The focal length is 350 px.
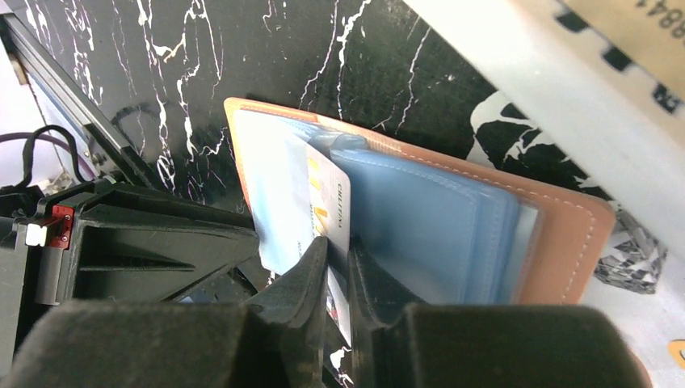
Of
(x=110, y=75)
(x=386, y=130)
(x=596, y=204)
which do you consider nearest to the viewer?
(x=596, y=204)

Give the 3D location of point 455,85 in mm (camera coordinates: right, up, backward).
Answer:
(32, 32, -99)

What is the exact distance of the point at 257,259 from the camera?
9.41 inches

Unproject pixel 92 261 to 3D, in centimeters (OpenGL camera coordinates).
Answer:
(-11.5, -2.9, -16.0)

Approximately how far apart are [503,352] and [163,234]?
17.3 centimetres

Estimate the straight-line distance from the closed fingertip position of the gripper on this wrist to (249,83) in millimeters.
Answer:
84

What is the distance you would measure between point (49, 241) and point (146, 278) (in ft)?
0.140

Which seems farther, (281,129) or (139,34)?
(139,34)

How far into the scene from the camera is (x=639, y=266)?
8.7 centimetres

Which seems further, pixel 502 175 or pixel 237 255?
pixel 237 255

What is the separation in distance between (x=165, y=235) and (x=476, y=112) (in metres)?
0.150

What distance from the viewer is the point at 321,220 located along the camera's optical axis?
0.142m

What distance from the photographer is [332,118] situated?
5.38 inches

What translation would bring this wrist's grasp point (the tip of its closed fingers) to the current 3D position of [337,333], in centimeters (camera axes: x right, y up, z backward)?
(-0.2, -6.1, -5.7)

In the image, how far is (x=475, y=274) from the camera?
104 millimetres

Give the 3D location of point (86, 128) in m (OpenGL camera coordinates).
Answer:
(-0.279, 0.075, -0.377)

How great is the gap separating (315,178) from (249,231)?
73mm

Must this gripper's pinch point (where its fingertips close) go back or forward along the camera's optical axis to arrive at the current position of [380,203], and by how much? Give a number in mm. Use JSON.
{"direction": "back", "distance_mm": 30}

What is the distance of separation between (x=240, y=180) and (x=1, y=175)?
1.880ft

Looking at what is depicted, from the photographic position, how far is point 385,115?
0.120m

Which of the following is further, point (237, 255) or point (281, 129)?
point (237, 255)

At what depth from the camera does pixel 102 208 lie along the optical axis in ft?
0.532

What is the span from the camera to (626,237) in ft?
0.284

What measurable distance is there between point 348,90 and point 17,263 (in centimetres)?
15.2

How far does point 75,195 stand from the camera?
0.565 ft

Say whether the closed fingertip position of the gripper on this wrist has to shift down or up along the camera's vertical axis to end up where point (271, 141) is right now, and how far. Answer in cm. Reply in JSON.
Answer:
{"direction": "up", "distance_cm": 4.4}

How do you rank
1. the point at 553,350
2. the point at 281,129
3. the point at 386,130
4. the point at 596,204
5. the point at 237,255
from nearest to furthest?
the point at 553,350 → the point at 596,204 → the point at 386,130 → the point at 281,129 → the point at 237,255
